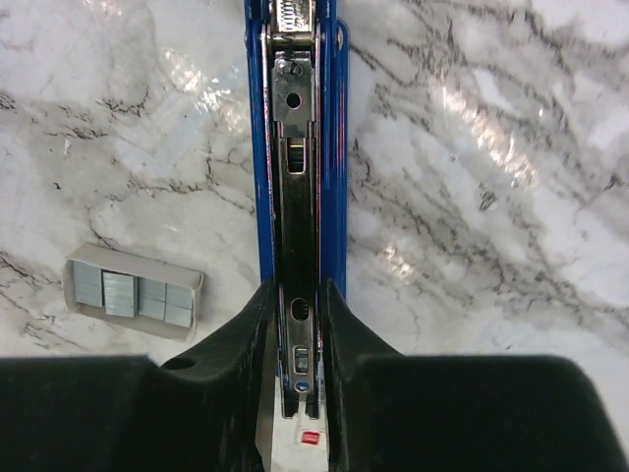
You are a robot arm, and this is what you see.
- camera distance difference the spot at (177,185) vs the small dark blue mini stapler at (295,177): 3.3 cm
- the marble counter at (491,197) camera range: 14.2 cm
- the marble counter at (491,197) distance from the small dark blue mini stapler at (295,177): 7.5 cm
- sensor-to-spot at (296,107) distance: 11.2 cm
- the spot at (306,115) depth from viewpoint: 11.2 cm
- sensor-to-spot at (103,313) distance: 18.5 cm
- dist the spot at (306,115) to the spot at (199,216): 7.0 cm
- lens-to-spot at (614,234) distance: 14.3 cm
